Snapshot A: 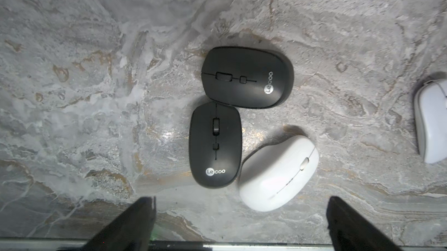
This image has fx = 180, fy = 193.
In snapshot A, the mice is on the right.
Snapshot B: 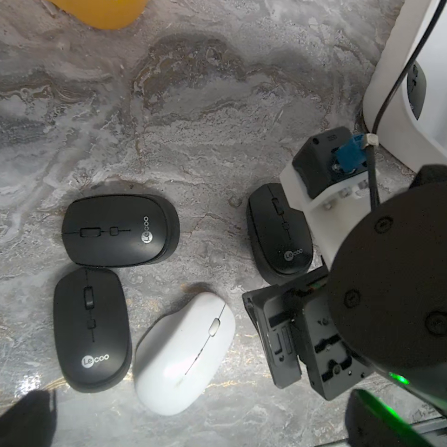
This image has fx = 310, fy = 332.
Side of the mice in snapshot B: left.
